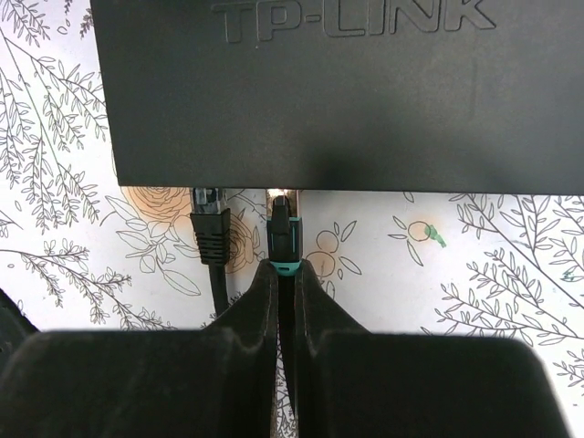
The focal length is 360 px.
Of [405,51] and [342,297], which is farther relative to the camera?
[342,297]

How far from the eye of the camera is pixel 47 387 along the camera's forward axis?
3.1cm

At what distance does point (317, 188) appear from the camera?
0.111 m

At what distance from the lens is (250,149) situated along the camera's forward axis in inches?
4.30

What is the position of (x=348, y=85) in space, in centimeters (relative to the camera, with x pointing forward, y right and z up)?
(9.8, 1.5, 3.8)

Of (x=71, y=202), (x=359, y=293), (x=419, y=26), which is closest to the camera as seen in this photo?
(x=419, y=26)

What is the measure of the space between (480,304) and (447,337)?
12.2 cm

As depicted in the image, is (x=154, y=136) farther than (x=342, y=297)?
No

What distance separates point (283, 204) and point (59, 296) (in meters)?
0.140

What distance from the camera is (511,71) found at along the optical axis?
9.3cm

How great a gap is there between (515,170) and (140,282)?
159mm

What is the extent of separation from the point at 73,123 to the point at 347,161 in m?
0.136

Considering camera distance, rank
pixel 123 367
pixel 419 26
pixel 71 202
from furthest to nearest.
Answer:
pixel 71 202 → pixel 419 26 → pixel 123 367

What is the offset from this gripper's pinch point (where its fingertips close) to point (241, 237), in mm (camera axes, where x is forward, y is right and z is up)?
(8, -21, 13)

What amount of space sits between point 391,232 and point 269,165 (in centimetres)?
6.0

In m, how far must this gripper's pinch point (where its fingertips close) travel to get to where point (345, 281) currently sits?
0.024

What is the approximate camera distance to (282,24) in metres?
0.096

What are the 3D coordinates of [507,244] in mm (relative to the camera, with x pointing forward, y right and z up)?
(134, 81, -8)

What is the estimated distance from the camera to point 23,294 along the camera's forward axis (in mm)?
189

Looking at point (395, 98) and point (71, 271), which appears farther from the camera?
point (71, 271)

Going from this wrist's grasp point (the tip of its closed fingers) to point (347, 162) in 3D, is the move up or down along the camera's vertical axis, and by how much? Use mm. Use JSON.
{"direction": "up", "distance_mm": 37}

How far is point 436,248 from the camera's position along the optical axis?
0.140 metres

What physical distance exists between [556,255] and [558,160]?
5.1 centimetres

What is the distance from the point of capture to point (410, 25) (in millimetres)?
91

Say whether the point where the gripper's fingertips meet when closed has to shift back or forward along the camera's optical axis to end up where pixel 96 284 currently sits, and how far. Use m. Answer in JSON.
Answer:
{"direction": "forward", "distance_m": 0.029}

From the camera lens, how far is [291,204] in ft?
0.407

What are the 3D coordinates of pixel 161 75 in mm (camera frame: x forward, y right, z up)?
(106, -39, 44)
